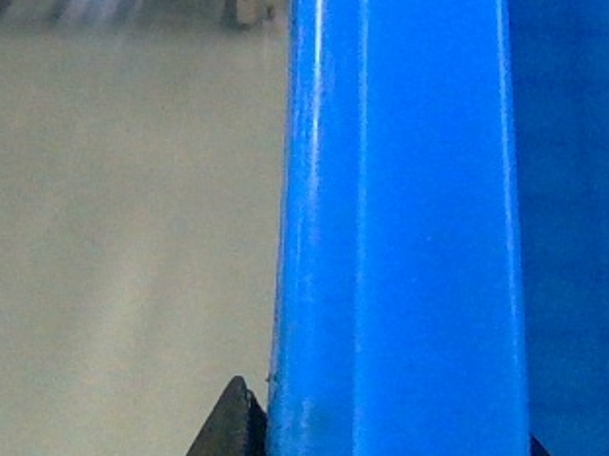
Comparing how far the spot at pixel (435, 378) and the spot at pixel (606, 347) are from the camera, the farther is the spot at pixel (606, 347).
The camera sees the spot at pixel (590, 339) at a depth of 236 millimetres.
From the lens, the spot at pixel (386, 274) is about 72 millimetres away.
